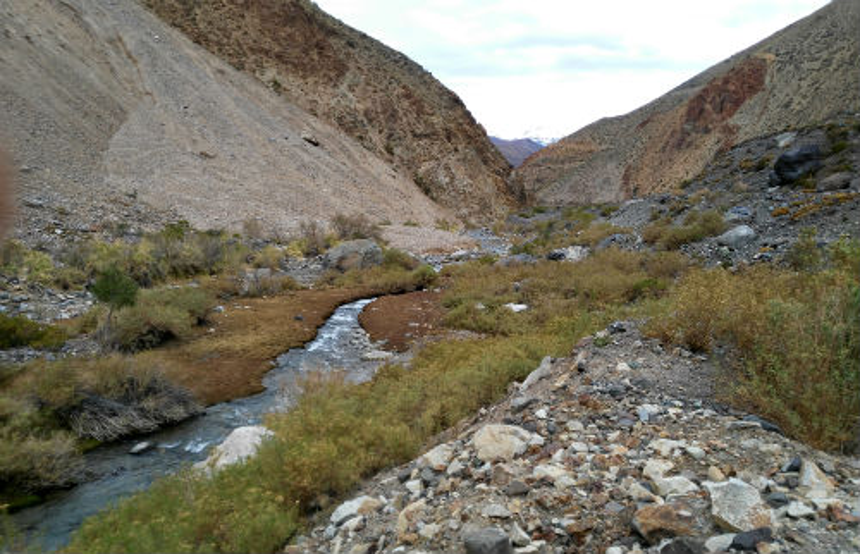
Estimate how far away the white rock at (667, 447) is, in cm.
362.4
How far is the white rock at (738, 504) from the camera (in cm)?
282.2
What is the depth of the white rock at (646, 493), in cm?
316.0
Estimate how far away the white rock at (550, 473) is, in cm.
351.3
